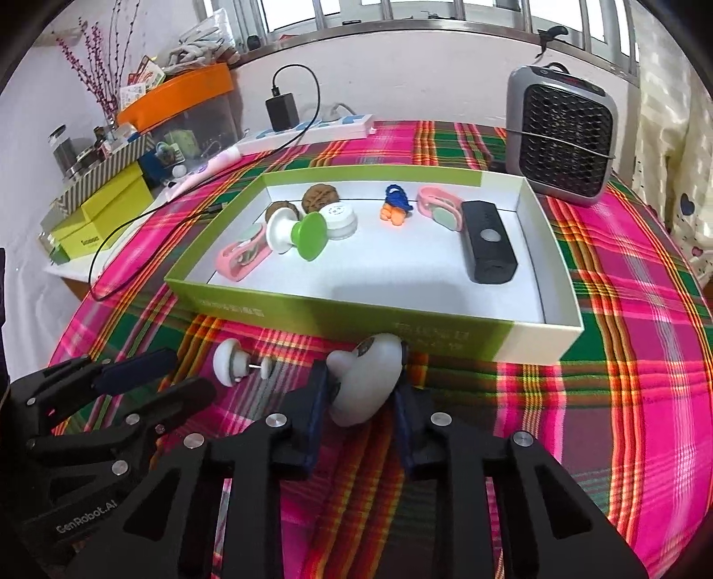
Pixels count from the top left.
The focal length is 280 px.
Q: How far is it from the grey heater at (562, 134) over to the grey-white round toy at (368, 385)? I need it in millimetres. Format: JSON
A: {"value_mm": 259}
Q: How far is it from pixel (354, 184) over to the pin at (231, 368)? I need it in millimetres. Format: JSON
A: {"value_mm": 179}
Q: How far is it from pixel (144, 259) over to pixel (177, 400)? I need it in millimetres. Format: JSON
A: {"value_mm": 243}
